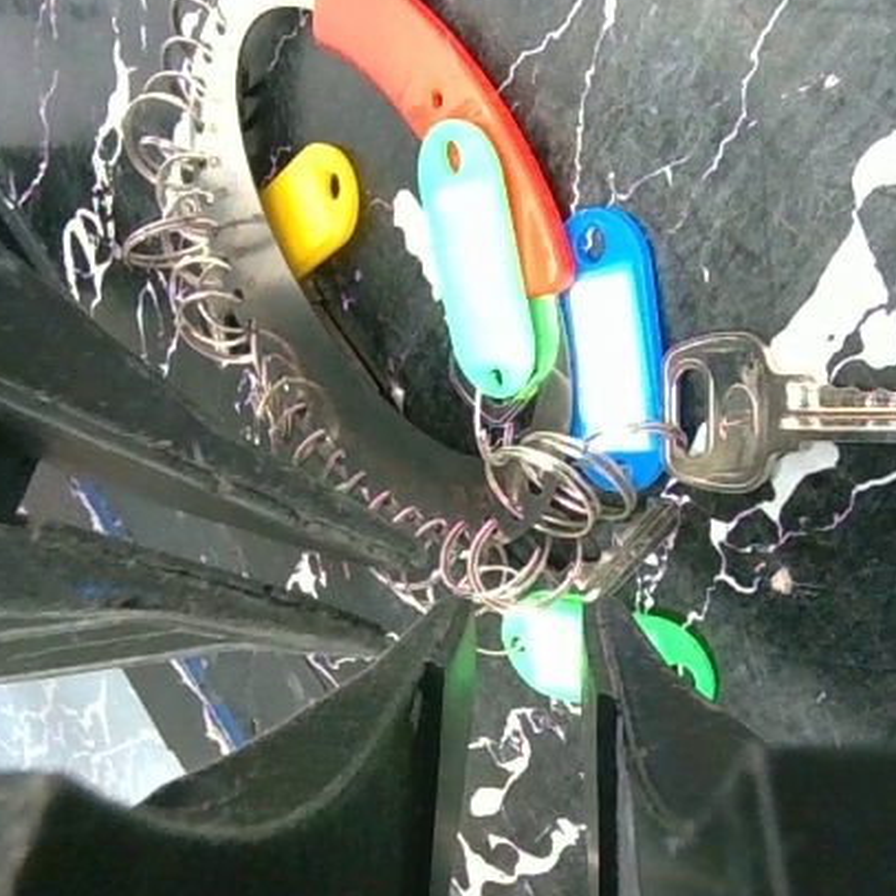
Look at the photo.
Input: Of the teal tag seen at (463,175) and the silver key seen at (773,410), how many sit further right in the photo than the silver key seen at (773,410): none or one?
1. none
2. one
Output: 1. none
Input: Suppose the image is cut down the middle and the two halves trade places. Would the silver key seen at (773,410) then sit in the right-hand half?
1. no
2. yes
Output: 1. no
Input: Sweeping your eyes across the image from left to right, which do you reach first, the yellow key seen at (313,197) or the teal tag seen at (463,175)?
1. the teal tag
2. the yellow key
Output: 2. the yellow key
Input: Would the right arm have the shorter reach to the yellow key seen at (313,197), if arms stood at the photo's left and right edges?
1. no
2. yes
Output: 1. no
